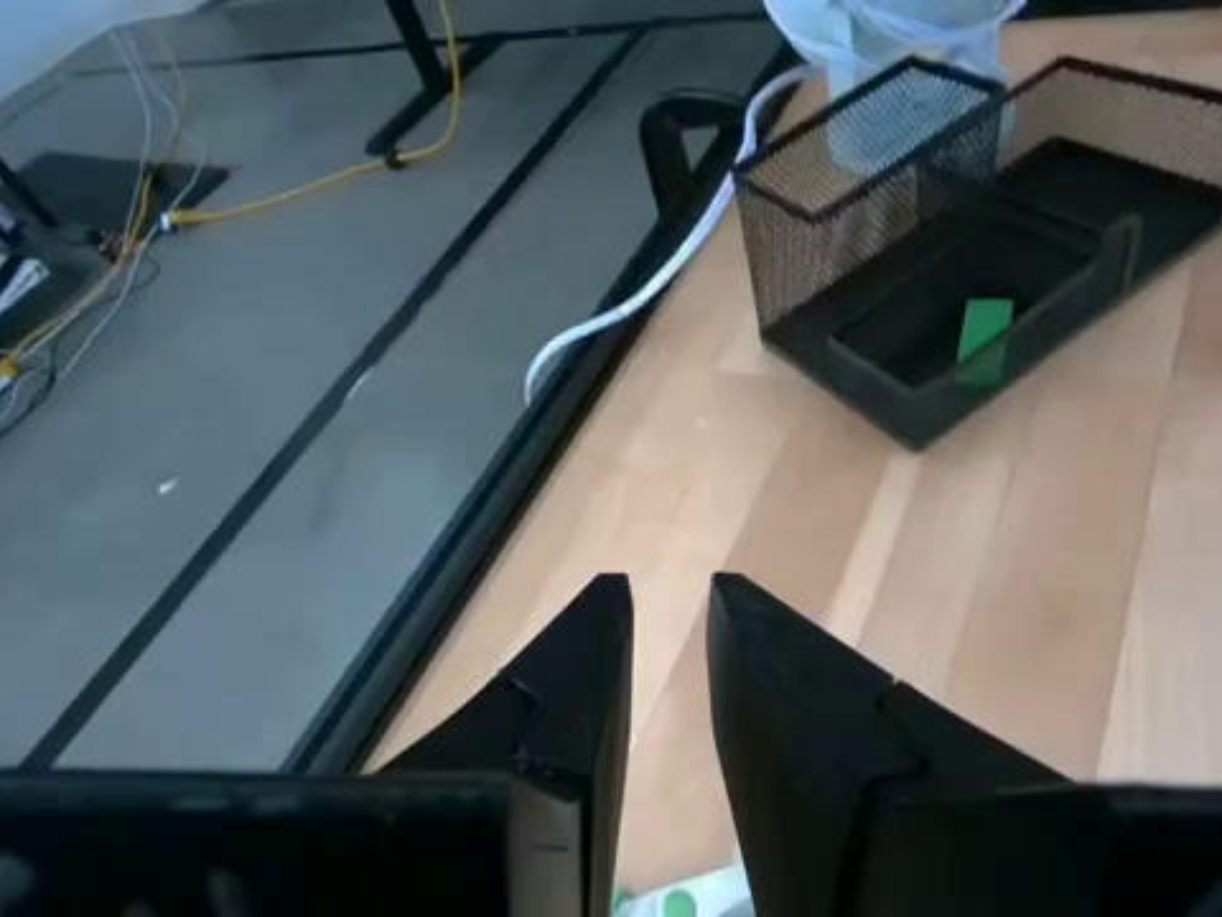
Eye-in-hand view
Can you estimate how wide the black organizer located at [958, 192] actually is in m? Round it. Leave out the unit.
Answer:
0.14
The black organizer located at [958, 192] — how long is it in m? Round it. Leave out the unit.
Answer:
0.21
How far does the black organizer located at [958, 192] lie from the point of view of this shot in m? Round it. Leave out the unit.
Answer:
0.37
